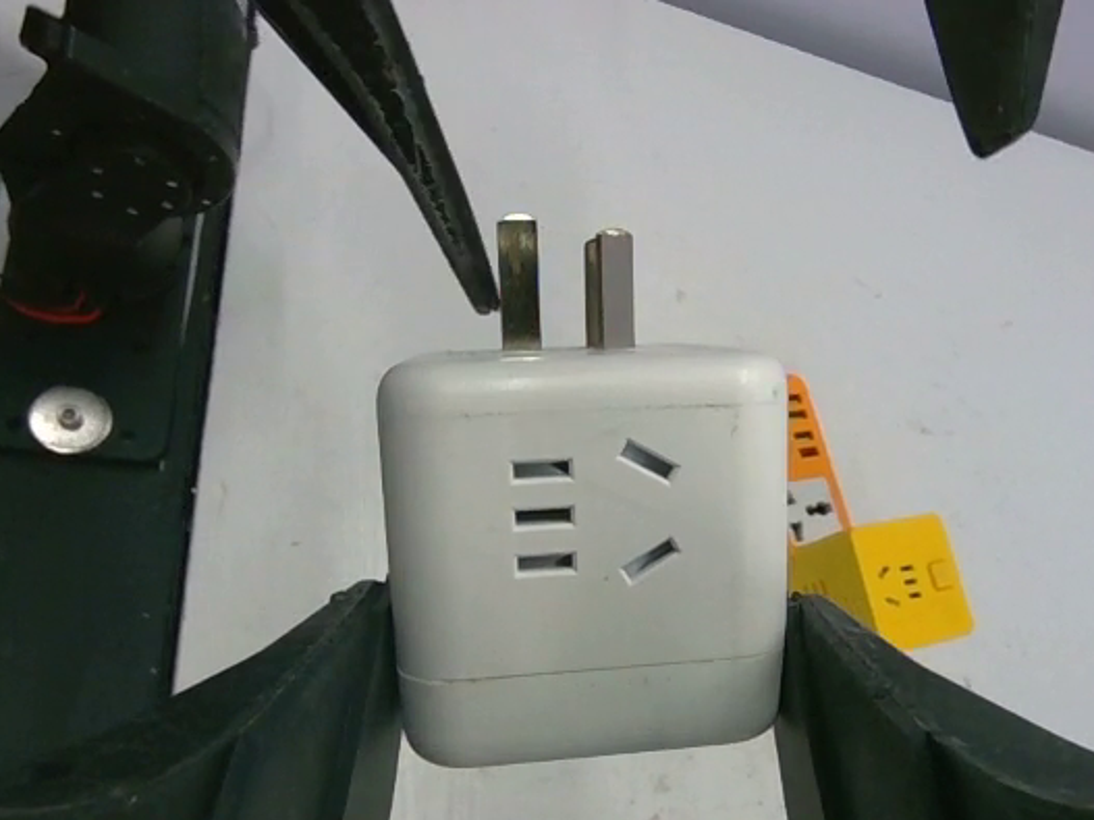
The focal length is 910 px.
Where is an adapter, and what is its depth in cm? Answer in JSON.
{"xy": [580, 461], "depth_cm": 11.9}
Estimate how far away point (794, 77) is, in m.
0.633
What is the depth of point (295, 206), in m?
0.445
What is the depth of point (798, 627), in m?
0.128
